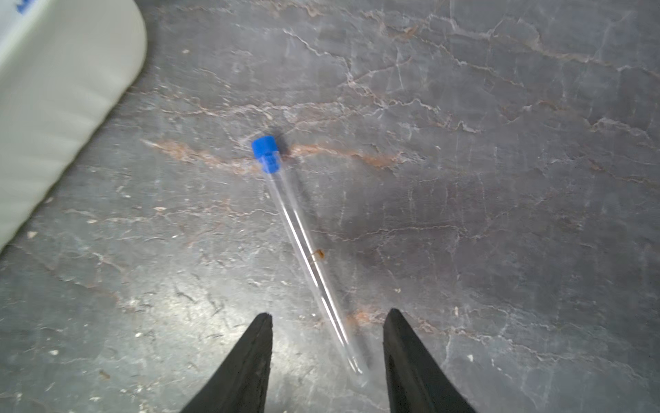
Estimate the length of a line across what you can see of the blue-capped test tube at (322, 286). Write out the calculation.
Physical span ≈ 17.0 cm
Edge pixels: (261, 137), (363, 386)
Span in pixels = √((363 - 261)² + (386 - 137)²) = 269 px
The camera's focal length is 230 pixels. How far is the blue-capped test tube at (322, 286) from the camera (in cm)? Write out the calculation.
Distance = focal length · physical span / span in pixels = 230 · 17.0 / 269 = 14.5 cm
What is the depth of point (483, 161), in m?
0.16
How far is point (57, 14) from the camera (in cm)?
10.1
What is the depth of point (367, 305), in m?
0.16
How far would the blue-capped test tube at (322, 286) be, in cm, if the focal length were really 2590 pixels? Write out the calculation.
Distance = focal length · physical span / span in pixels = 2590 · 17.0 / 269 = 163.7 cm
